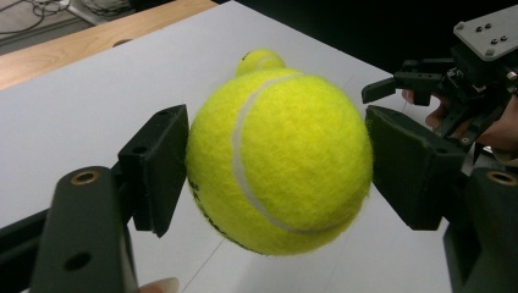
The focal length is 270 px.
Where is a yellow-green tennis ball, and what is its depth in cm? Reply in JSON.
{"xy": [259, 59], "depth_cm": 31.4}
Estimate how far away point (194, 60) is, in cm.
39.7
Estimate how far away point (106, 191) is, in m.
0.067
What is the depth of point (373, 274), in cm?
23.2
